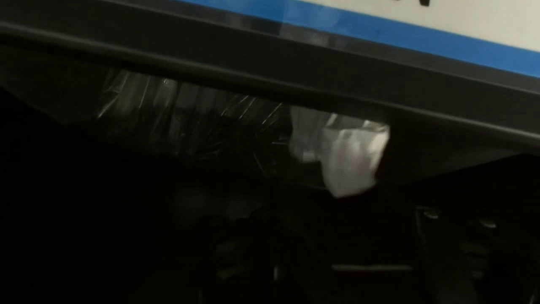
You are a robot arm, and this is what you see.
Question: From where this photo was taken, how far away is the dark liner @ (168, 105)? Roughly is fine.
Answer: 19 inches

Question: camera to the surface at (238, 93) distance pls
Roughly is fine.
Answer: 5 inches

Question: Distance of the surface at (258, 76) from camera < 2 inches? Reply YES or NO.
Answer: NO

